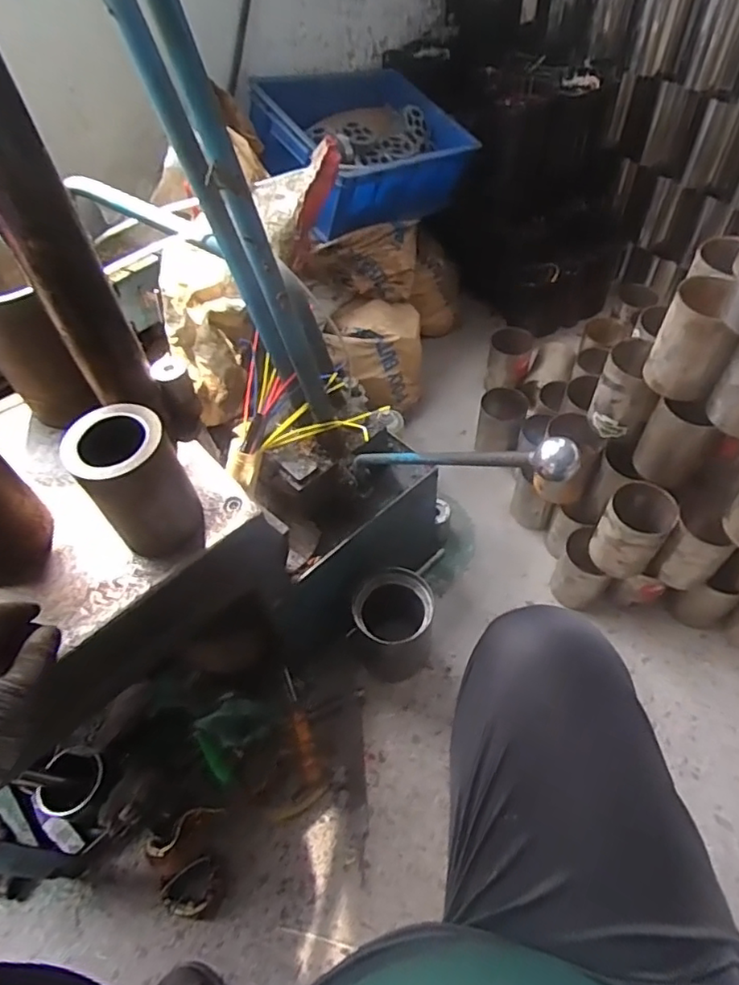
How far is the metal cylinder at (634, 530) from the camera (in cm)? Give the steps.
Edges: (659, 487), (602, 573)
Real size ≈ 15.5 cm
Size in the image = √((659 - 602)² + (573 - 487)²) = 103 px
Focal length ≈ 590 px
Depth = focal length × real size / size in the image = 590 × 15.5 / 103 = 88.8 cm
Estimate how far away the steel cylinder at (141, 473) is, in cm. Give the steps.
Edges: (93, 409), (171, 558)
Real size ≈ 16.5 cm
Size in the image = √((171 - 93)² + (558 - 409)²) = 168 px
Depth = focal length × real size / size in the image = 590 × 16.5 / 168 = 57.9 cm
